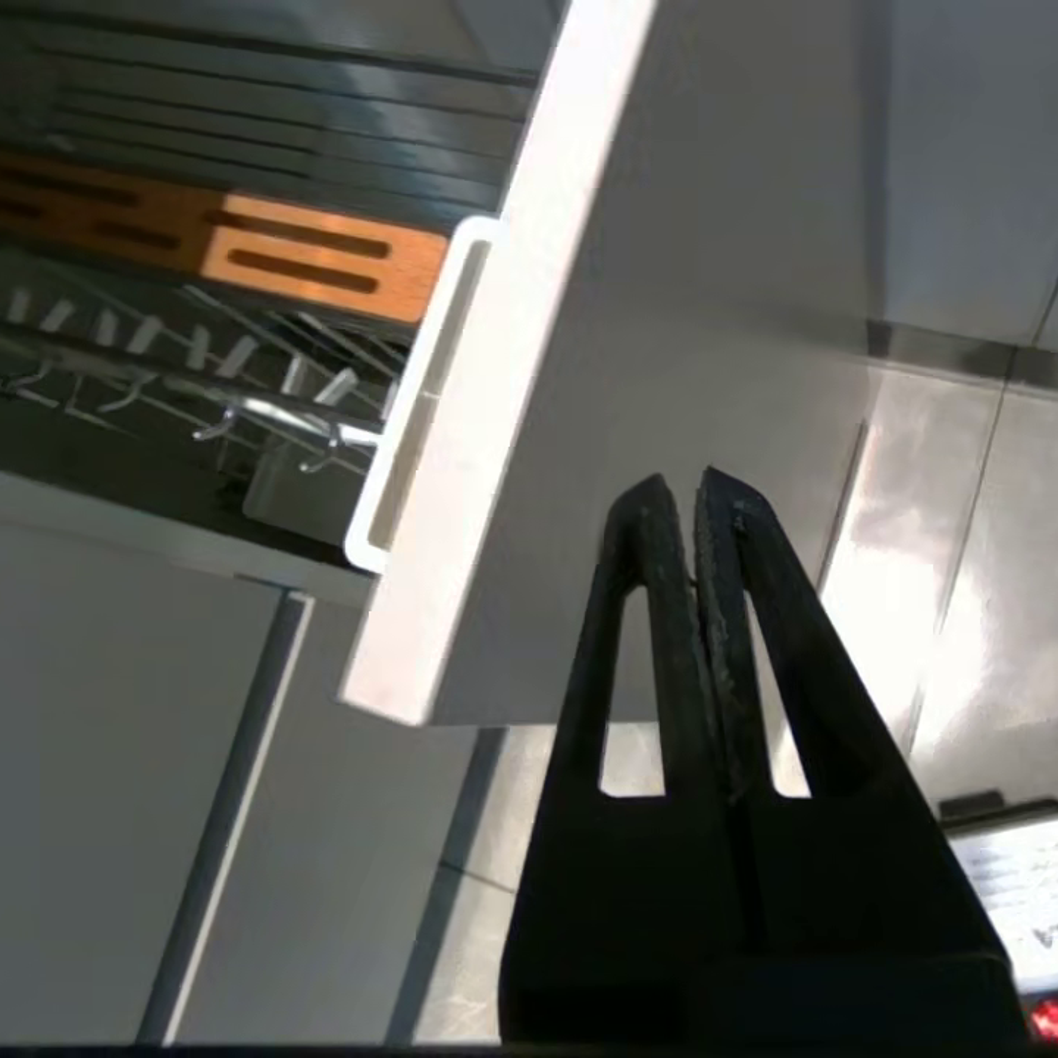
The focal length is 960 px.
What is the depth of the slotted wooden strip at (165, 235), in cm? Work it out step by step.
Actual size ~ 4.8 cm
Edge pixels: (159, 268), (177, 184)
Apparent size = sqrt((177 - 159)**2 + (268 - 184)**2) = 86 px
Depth = focal length * actual size / apparent size = 960 * 4.8 / 86 = 53.6 cm
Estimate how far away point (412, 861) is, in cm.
85.0
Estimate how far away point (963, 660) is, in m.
0.896
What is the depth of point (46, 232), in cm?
55.5
